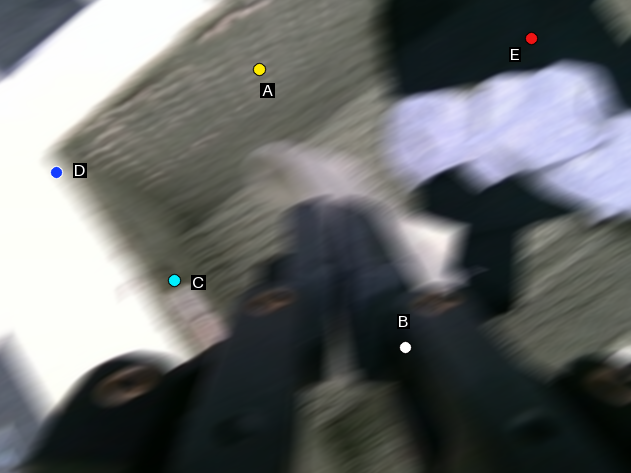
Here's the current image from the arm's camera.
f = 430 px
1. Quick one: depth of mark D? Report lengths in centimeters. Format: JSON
{"value_cm": 34.5}
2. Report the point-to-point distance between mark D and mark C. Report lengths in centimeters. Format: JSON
{"value_cm": 19.8}
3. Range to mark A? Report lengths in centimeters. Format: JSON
{"value_cm": 27.8}
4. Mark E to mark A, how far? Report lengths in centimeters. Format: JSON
{"value_cm": 19.0}
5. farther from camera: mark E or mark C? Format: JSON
{"value": "mark E"}
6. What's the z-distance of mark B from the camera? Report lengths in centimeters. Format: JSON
{"value_cm": 7.5}
